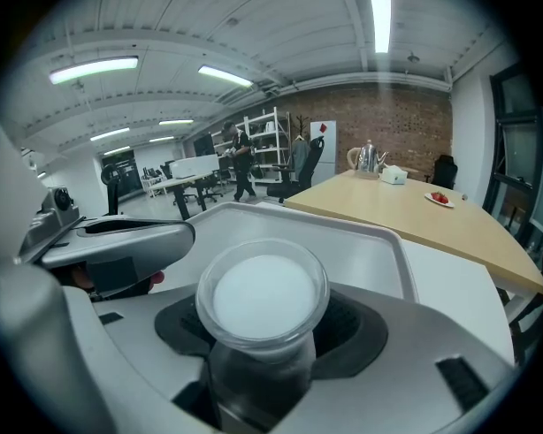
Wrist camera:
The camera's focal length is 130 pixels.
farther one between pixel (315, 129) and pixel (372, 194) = Pixel (315, 129)
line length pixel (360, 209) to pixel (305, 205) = 0.160 m
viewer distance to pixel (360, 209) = 0.343 m
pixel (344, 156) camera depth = 2.761 m
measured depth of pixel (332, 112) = 2.446 m
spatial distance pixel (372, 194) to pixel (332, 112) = 3.207 m
